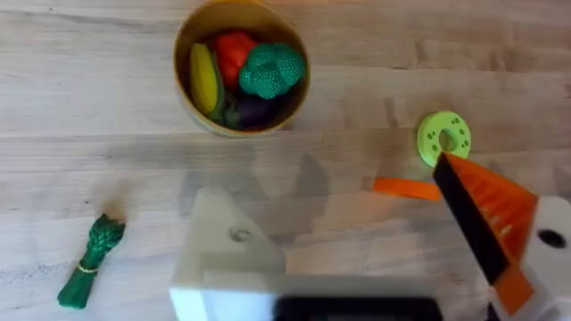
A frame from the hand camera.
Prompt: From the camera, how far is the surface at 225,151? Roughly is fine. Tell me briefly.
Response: Close to 42 cm.

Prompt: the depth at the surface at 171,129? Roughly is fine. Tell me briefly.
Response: 41 cm from the camera.

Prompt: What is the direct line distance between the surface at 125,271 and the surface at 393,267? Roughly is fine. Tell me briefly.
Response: ~36 cm

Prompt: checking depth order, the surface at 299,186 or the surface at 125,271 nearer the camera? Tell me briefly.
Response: the surface at 125,271

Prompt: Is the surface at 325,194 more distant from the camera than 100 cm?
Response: nope

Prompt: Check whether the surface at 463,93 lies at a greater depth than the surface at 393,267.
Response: yep

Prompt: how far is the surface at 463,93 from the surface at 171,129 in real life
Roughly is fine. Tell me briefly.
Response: Approximately 48 cm.

